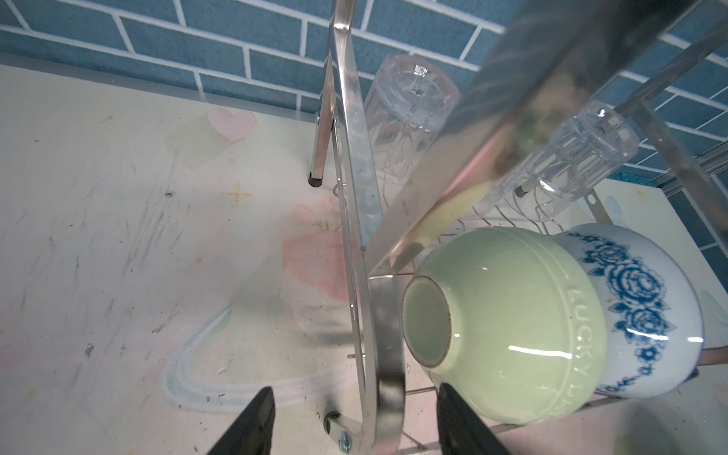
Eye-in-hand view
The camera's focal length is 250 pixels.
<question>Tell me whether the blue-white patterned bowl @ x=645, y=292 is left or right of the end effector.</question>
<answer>right</answer>
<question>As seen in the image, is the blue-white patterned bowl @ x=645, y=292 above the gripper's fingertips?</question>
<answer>yes</answer>
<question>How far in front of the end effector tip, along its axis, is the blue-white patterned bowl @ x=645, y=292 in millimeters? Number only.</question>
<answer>55</answer>
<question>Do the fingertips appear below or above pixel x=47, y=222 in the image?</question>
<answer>below</answer>
